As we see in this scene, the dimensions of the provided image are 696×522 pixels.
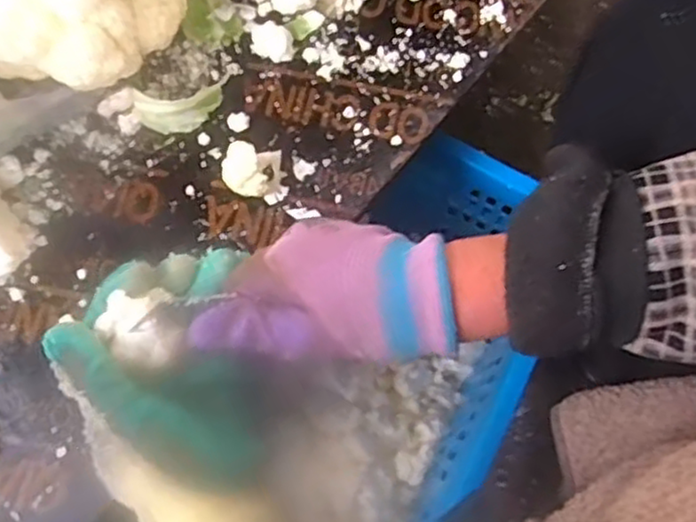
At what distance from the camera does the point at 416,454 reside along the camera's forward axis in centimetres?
67.0

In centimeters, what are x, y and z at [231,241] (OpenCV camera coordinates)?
(-8.1, -1.5, 49.8)

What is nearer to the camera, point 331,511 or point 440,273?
point 440,273

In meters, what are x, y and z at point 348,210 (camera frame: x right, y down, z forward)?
(0.001, -0.037, 0.497)

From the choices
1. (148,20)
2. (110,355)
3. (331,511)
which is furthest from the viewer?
(331,511)

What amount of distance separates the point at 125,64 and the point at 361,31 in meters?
0.18

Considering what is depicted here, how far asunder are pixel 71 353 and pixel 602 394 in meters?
0.29

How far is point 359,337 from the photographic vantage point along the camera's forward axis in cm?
35.2

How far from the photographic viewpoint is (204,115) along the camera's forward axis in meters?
0.51

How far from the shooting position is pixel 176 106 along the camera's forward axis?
1.666 feet

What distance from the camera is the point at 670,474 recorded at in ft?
0.90

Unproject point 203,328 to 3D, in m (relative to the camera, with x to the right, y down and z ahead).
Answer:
(-0.071, 0.033, 0.357)

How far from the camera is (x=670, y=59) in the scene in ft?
1.41

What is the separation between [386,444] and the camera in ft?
2.26

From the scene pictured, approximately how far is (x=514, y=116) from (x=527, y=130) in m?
0.03

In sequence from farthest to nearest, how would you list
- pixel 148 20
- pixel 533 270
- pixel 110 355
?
1. pixel 148 20
2. pixel 110 355
3. pixel 533 270

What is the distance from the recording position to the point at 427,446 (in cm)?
67.2

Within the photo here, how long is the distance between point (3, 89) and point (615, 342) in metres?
0.45

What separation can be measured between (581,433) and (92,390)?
264 millimetres

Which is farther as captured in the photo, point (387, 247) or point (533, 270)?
point (387, 247)

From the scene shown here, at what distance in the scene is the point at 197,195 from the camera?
1.659ft

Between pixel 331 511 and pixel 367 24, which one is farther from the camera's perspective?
pixel 331 511

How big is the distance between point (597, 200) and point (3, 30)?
0.37m
